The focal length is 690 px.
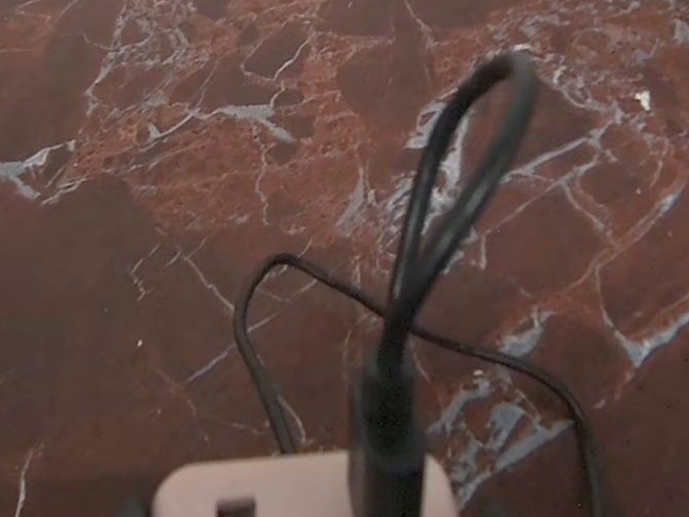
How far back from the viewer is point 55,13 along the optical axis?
0.263m

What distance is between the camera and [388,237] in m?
0.207

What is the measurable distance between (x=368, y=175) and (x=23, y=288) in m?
0.113

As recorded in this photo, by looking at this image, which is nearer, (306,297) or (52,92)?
(306,297)

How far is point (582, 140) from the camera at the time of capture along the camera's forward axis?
0.211 metres

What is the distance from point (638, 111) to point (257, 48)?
12.8 centimetres

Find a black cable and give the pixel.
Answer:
[475,154]

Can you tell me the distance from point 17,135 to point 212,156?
76mm

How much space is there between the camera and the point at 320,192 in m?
0.216

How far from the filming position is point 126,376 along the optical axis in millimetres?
200

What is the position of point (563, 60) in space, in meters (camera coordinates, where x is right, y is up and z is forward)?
(0.071, 0.061, 0.224)

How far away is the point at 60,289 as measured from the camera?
21.3 cm

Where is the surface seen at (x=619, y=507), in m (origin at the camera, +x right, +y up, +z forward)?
(0.063, -0.051, 0.174)

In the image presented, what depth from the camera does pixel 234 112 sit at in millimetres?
232

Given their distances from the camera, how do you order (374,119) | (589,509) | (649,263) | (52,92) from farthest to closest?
(52,92) > (374,119) > (649,263) > (589,509)

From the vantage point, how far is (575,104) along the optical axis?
217 millimetres

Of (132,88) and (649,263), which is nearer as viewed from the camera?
(649,263)

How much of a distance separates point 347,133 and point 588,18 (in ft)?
0.295
